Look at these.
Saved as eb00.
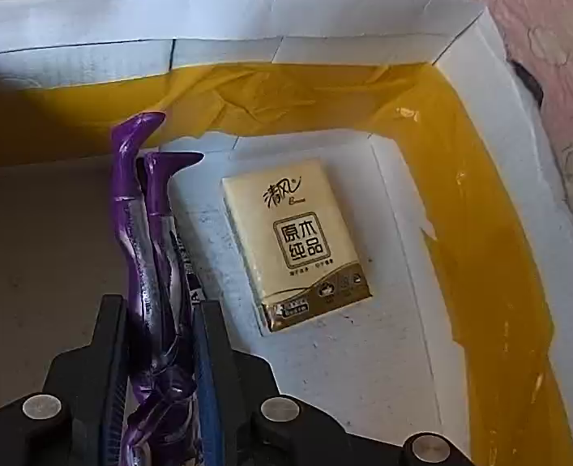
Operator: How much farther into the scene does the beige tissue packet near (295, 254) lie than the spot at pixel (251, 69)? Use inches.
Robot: Approximately 1.4 inches
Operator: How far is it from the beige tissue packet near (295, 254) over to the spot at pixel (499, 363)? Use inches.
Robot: Approximately 4.1 inches
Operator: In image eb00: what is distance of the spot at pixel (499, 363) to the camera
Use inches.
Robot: Approximately 7.9 inches
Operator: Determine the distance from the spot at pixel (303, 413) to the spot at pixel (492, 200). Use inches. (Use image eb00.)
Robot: Approximately 5.8 inches
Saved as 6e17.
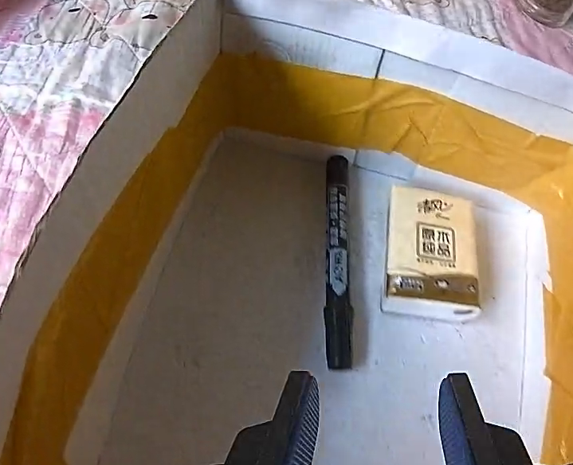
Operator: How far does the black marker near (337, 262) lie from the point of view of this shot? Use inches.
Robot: Approximately 9.9 inches
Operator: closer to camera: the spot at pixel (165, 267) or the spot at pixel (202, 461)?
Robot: The spot at pixel (202, 461)
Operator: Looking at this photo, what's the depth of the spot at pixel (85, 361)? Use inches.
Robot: Approximately 7.2 inches
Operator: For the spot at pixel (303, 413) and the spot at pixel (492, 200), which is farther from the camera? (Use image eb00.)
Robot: The spot at pixel (492, 200)
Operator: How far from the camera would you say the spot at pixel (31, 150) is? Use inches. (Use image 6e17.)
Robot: Approximately 11.6 inches
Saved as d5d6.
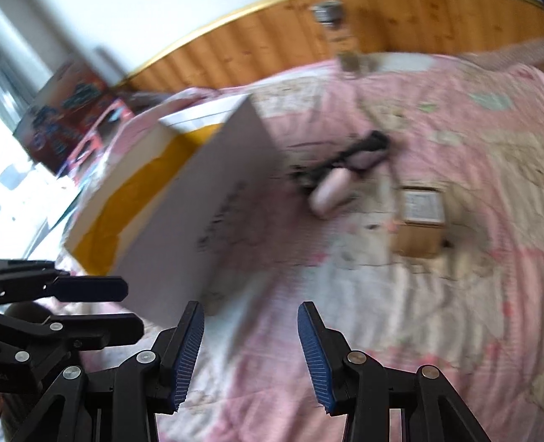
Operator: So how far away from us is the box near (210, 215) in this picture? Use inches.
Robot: Approximately 10.8 inches
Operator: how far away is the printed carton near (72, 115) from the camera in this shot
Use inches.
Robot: Approximately 27.2 inches
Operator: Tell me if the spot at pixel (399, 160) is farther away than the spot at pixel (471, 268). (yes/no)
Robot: Yes
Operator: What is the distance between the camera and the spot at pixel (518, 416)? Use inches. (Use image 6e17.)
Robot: Approximately 8.8 inches
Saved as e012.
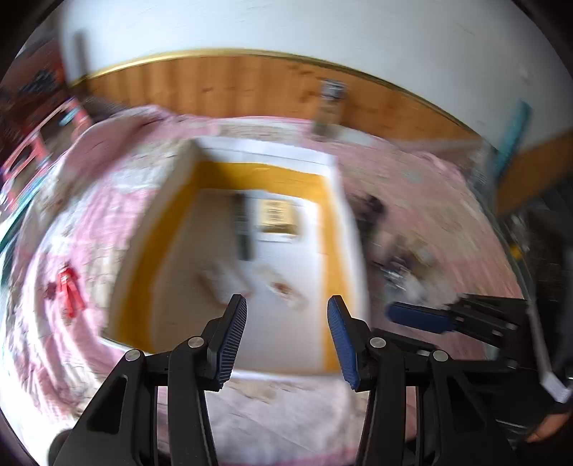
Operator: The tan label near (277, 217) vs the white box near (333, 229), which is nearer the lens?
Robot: The white box
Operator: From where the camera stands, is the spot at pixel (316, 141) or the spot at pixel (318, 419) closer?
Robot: The spot at pixel (318, 419)
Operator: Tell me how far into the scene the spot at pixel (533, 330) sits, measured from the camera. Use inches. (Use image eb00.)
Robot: Approximately 7.1 inches
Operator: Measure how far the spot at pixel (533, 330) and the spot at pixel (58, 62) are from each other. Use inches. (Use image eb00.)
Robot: Approximately 7.9 inches
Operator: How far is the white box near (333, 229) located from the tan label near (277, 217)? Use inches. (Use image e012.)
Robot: Approximately 3.7 inches
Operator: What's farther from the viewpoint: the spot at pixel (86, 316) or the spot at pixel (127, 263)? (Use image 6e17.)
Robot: The spot at pixel (127, 263)
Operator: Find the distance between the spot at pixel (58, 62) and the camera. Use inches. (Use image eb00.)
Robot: Approximately 5.4 inches
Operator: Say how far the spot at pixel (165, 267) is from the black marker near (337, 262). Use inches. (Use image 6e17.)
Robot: Approximately 3.6 inches
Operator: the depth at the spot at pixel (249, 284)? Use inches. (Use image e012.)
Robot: Approximately 11.2 inches
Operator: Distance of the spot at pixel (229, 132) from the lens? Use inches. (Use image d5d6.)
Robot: Approximately 10.9 inches
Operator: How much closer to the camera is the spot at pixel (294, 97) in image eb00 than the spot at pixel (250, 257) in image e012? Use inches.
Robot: 4.2 inches
